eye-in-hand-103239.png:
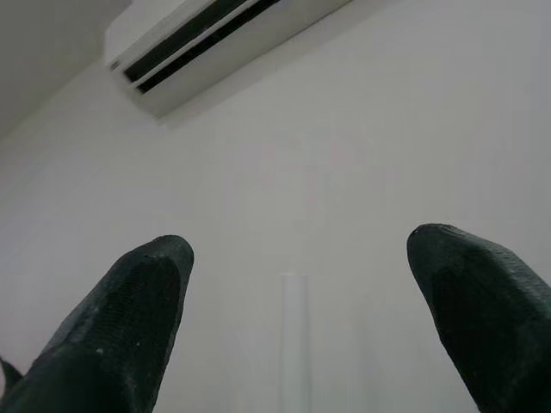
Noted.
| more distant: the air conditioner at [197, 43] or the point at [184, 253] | The air conditioner at [197, 43]. |
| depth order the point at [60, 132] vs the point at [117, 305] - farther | The point at [60, 132]. |
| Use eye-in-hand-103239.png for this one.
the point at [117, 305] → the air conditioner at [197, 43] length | 52.2 cm. |
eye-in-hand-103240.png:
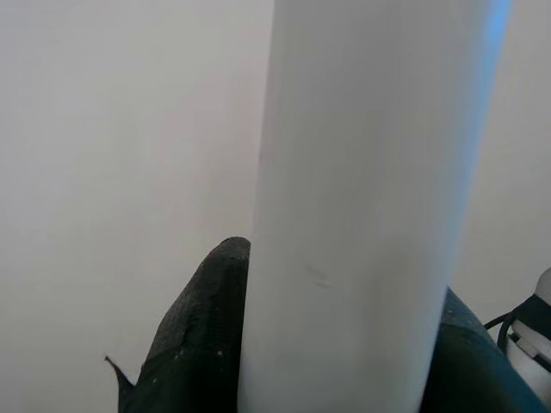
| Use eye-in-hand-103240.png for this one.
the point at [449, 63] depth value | 5.6 cm. |
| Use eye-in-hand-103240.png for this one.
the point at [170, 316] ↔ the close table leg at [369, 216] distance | 4.2 cm. |
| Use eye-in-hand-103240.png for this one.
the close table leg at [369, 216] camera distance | 6.1 cm. |
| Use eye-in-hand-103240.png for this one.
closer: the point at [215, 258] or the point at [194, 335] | The point at [194, 335]. |
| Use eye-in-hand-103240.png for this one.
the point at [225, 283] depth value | 7.1 cm. |
